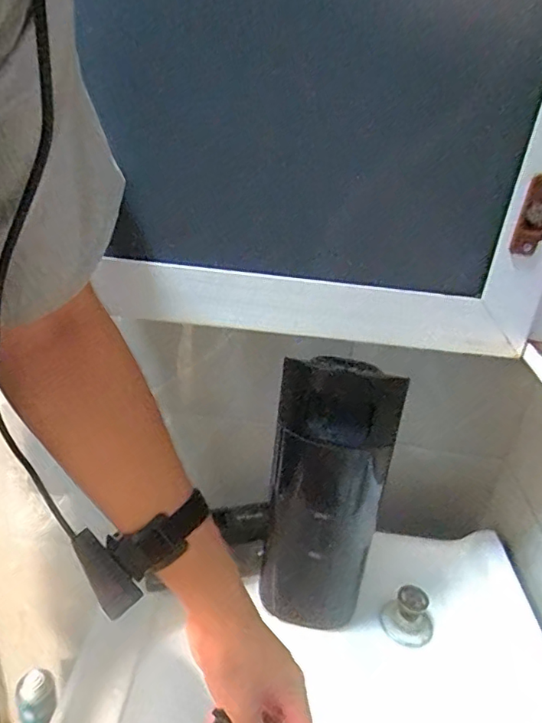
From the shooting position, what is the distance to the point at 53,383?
0.374m

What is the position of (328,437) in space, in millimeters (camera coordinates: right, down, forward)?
(53, 71, 489)

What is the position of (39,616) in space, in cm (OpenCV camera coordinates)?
(-41.8, 46.0, 94.5)

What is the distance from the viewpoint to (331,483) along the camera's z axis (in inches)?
19.91

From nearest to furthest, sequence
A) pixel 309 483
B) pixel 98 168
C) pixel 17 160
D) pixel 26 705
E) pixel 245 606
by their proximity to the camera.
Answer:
pixel 17 160
pixel 98 168
pixel 245 606
pixel 309 483
pixel 26 705

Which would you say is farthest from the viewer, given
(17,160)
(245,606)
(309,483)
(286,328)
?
(309,483)

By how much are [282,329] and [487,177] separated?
0.195 metres

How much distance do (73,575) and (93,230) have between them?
0.862 metres

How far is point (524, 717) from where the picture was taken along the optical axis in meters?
0.501

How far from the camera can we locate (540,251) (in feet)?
1.317

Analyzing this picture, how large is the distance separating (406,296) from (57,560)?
0.890m

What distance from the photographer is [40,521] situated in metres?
0.909

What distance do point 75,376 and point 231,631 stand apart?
221 mm

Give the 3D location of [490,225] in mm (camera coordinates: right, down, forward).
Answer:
(174, -108, 414)

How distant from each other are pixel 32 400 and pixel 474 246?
0.356 metres

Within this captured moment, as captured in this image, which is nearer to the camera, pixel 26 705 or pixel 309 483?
pixel 309 483

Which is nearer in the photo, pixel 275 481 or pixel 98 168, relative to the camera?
pixel 98 168

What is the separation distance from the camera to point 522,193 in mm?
395

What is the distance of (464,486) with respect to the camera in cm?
70.6

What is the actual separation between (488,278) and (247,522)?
1.268 ft

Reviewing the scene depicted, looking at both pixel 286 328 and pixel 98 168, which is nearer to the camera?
pixel 98 168

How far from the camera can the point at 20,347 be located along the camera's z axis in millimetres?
362

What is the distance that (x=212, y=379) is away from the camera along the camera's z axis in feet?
2.386
